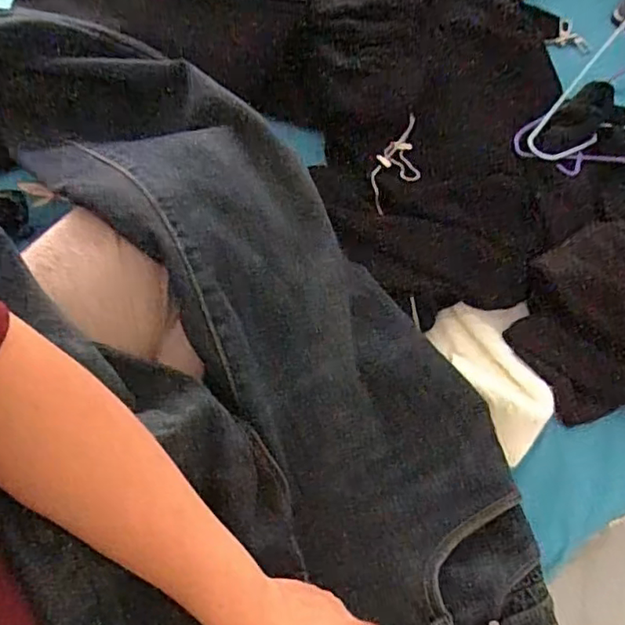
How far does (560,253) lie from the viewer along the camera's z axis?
1.853 ft

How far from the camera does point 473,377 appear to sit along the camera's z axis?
52.3cm

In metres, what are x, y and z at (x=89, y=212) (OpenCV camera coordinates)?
(-0.187, -0.080, 0.493)

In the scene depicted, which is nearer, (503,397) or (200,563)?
(200,563)

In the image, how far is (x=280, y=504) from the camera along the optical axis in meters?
0.434

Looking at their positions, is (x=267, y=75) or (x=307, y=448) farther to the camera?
(x=267, y=75)

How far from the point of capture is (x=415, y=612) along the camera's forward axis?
1.379ft

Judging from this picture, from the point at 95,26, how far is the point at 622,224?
580 millimetres

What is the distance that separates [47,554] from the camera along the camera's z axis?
302 mm

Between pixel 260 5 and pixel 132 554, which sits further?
pixel 260 5

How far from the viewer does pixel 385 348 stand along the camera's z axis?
51.9 centimetres

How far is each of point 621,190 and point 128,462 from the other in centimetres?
53.4

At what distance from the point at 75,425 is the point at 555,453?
41.2 cm

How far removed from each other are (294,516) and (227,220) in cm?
24.9

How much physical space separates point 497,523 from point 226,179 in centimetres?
37.1

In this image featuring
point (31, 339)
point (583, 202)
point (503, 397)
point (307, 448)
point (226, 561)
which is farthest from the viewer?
point (583, 202)

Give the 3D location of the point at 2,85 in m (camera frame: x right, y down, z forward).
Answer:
(-0.339, -0.244, 0.655)

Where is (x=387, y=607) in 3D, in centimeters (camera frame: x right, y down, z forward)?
(5.7, 22.6, 42.0)

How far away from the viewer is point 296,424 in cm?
46.0

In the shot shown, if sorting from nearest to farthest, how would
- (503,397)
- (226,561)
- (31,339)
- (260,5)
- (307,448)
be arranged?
(31,339) < (226,561) < (307,448) < (503,397) < (260,5)

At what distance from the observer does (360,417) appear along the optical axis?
1.574 ft

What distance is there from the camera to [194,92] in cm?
62.0

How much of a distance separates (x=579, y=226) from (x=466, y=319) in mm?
144
